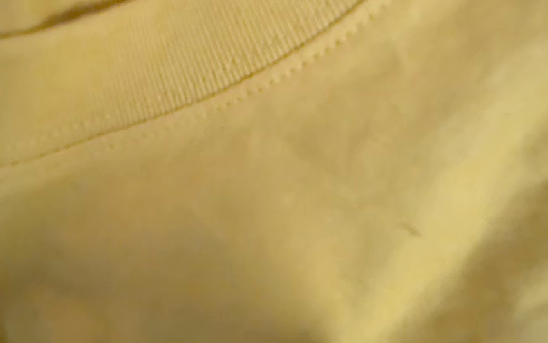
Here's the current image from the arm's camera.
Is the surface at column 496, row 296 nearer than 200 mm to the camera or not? Yes.
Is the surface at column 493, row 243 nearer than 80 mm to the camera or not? No.
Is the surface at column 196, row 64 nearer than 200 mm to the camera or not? Yes.
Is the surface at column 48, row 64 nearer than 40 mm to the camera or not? No.
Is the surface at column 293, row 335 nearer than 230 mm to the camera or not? Yes.
